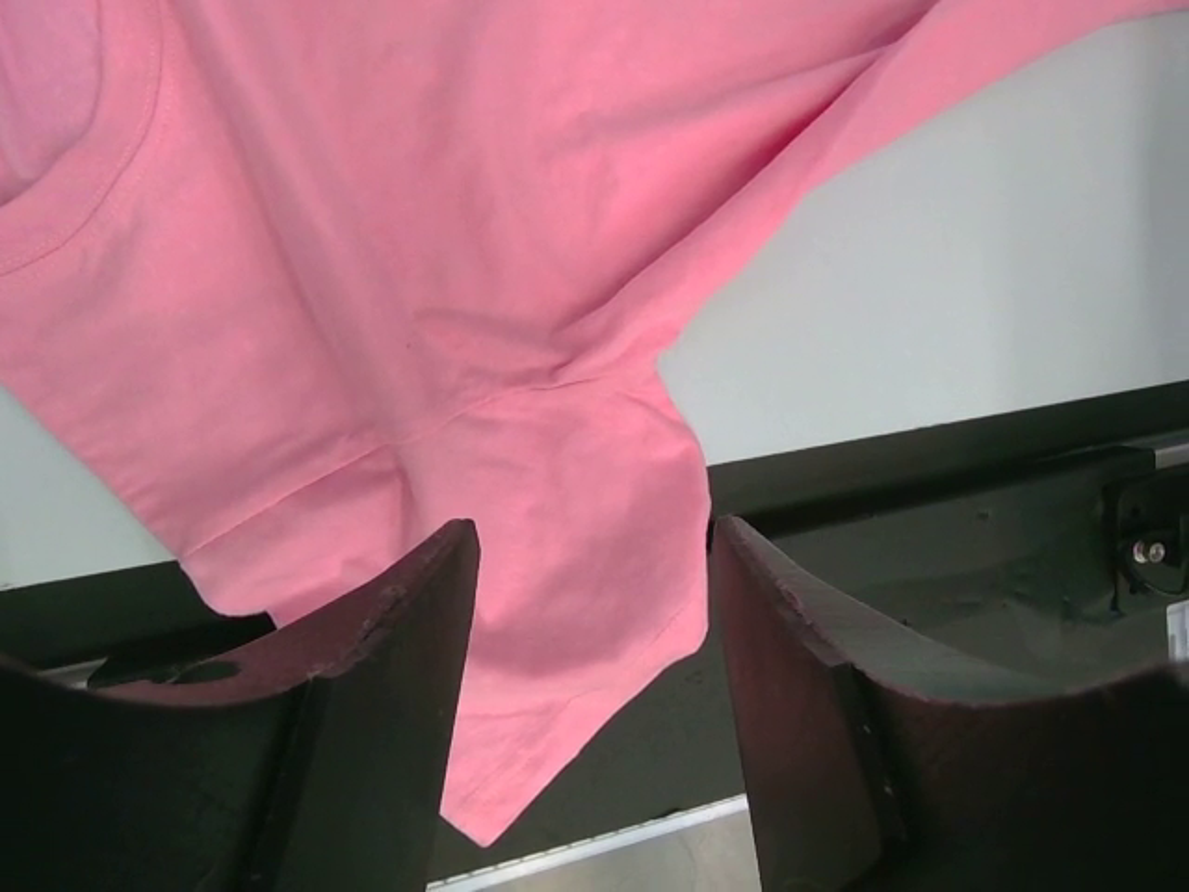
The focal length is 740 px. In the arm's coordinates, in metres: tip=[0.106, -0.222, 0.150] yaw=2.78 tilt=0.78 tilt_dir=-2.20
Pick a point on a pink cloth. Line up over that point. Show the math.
Pink cloth: pixel (353, 268)
Where the gripper would land: (494, 438)
Offset right in the image ≈ -0.049 m
Offset up in the image ≈ 0.064 m
Image right, in the arm's axes = (cos(yaw), sin(yaw)) = (cos(2.78), sin(2.78)) = (-0.935, 0.354)
Image up, in the arm's axes = (-sin(yaw), cos(yaw)) = (-0.354, -0.935)
Move = offset right * image right + offset up * image up = -0.049 * (-0.935, 0.354) + 0.064 * (-0.354, -0.935) = (0.023, -0.077) m
New position = tip + move = (0.106, -0.222) + (0.023, -0.077) = (0.129, -0.299) m
Distance to move = sqrt(0.023^2 + (-0.077)^2) = 0.080 m
Lined up to begin with (within 0.02 m)? 0.080 >= 0.02, so no
